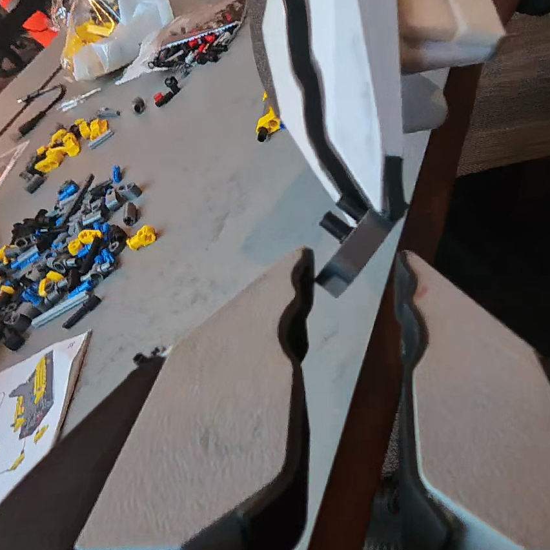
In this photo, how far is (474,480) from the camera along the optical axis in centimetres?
6.7

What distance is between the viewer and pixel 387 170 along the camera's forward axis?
0.129 m

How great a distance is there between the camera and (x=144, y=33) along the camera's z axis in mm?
563

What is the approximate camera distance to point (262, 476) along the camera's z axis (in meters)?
0.072

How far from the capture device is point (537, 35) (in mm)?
1352

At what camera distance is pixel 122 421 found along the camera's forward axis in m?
0.085

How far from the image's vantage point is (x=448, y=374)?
8.6 cm

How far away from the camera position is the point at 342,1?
13.0 centimetres

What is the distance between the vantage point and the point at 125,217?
1.099ft

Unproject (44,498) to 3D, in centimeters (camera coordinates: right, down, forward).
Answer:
(-3.0, 3.0, 7.4)

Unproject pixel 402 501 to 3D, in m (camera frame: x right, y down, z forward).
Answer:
(0.019, 0.033, 0.072)

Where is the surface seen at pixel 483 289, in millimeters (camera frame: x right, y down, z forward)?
(123, 9, 286)
